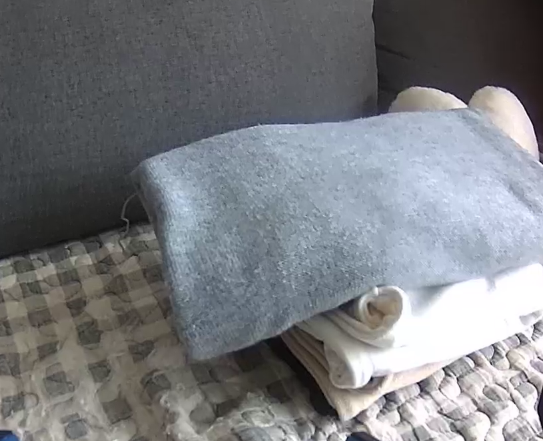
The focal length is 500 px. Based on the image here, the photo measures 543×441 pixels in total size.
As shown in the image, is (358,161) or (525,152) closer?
(358,161)

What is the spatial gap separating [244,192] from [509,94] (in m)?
0.339

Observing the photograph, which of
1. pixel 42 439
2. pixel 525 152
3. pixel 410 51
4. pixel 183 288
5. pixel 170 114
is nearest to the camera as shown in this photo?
pixel 183 288

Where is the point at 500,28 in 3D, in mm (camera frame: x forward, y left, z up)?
(566, -301, 257)

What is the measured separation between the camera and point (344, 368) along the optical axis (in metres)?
0.246

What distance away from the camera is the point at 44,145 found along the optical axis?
363 millimetres

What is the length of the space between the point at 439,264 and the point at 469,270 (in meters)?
0.027

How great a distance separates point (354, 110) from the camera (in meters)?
0.484

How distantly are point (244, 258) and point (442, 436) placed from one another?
0.531 feet

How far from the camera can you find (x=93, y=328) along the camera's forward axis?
0.326 m

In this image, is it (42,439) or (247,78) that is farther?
(247,78)

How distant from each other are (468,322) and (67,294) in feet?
0.930

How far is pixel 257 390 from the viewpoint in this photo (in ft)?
0.943

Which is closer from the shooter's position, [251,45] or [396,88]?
[251,45]

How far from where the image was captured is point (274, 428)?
25.8cm

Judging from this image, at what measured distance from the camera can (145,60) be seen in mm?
385

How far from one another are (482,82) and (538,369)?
38.4cm

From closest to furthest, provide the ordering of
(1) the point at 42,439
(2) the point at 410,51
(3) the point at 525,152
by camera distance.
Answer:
1. (1) the point at 42,439
2. (3) the point at 525,152
3. (2) the point at 410,51

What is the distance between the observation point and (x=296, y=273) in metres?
0.224

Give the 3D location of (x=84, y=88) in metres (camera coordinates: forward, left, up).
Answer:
(0.370, 0.143, 0.110)

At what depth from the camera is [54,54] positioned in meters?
0.362

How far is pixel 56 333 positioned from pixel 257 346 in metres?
0.143

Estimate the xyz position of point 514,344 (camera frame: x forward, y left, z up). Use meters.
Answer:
(0.331, -0.183, -0.081)
